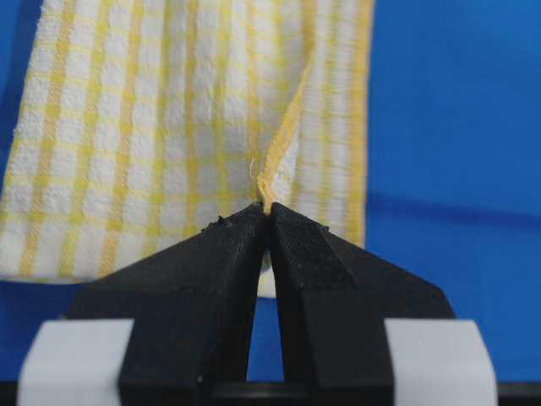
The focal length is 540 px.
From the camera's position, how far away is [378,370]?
0.246ft

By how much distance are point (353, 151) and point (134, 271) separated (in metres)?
0.150

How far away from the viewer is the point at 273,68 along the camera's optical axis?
9.02 inches

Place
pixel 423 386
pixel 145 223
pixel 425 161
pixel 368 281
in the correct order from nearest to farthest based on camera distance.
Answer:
pixel 423 386, pixel 368 281, pixel 145 223, pixel 425 161

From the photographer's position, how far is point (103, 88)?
21.1cm

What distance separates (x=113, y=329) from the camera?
75 millimetres

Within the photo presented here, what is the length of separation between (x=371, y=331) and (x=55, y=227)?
13.8cm

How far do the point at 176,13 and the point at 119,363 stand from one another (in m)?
0.186

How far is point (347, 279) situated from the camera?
0.321 feet

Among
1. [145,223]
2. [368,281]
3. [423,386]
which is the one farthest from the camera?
[145,223]

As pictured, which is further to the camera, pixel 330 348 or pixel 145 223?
pixel 145 223

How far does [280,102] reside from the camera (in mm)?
220

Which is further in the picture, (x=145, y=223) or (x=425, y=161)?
(x=425, y=161)

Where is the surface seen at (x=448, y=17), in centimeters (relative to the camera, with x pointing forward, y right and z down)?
(27.9, 9.7, -9.5)

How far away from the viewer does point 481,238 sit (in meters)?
0.240

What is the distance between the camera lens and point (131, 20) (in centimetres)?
22.4

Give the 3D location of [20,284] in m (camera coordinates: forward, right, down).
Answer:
(0.190, -0.085, 0.030)

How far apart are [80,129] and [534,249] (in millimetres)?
204

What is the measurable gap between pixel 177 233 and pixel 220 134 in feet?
0.134

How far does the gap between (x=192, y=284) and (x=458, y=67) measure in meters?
0.223

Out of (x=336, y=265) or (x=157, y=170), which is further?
(x=157, y=170)

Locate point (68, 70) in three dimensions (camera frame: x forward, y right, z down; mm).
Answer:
(208, -75, -50)

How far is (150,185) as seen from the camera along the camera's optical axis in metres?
0.206
